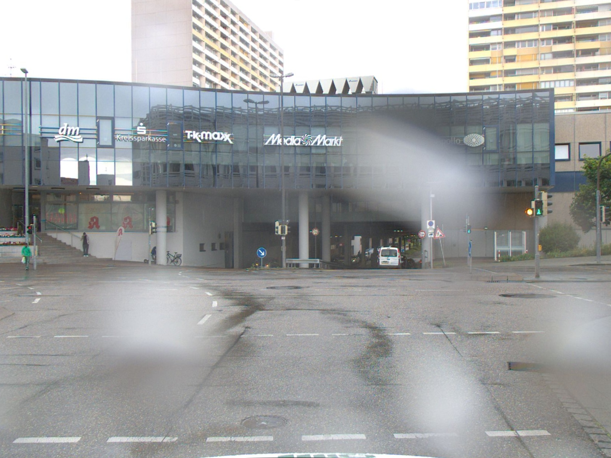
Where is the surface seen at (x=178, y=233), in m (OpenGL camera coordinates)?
(-10.20, -0.34, -49.32)

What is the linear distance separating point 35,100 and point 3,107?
81.3 inches

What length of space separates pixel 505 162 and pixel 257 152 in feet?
65.3

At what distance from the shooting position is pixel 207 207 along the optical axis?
177 feet

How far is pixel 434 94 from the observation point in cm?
4759

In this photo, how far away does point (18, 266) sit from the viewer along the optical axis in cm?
4038

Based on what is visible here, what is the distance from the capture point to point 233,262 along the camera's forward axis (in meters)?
59.7

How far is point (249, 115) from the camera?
46139 millimetres

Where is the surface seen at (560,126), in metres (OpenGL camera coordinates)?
(21.77, 8.32, -52.92)

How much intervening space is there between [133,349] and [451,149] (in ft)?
139

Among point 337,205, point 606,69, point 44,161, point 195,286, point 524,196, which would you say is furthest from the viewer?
point 337,205

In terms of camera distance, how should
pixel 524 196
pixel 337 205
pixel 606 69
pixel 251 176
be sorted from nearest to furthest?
pixel 606 69 → pixel 251 176 → pixel 524 196 → pixel 337 205

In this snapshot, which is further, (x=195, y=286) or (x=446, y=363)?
(x=195, y=286)

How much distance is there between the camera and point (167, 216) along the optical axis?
154ft

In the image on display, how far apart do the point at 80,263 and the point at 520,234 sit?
119ft

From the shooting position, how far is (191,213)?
167 ft

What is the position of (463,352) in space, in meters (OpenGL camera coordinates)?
(2.03, -1.52, -7.99)

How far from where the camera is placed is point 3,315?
37.7ft

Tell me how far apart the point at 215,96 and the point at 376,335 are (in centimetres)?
3817

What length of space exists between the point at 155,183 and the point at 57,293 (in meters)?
25.7

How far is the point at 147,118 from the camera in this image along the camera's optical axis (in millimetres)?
43402

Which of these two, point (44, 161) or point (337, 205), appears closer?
point (44, 161)

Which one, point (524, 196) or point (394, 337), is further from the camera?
point (524, 196)
